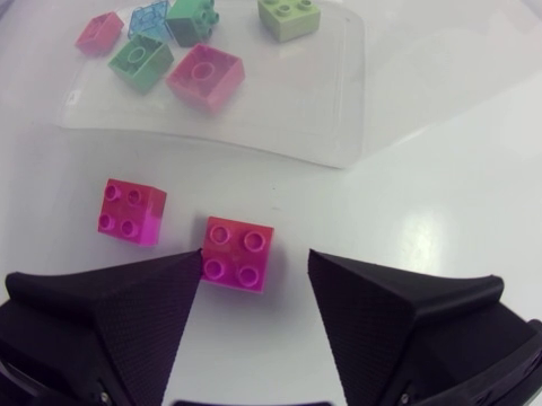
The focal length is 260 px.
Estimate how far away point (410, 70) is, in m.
0.148
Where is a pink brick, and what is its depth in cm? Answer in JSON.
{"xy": [131, 211], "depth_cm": 12.3}
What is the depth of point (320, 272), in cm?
10.3
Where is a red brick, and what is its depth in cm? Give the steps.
Position in the image: (237, 254)
Edge pixels: (229, 287), (241, 221)
Size in the image = √((241 - 229)² + (287 - 221)²) = 67 px
Real size ≈ 3.2 cm
Depth = focal length × real size / size in the image = 260 × 3.2 / 67 = 12.4 cm
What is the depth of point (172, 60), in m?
0.153
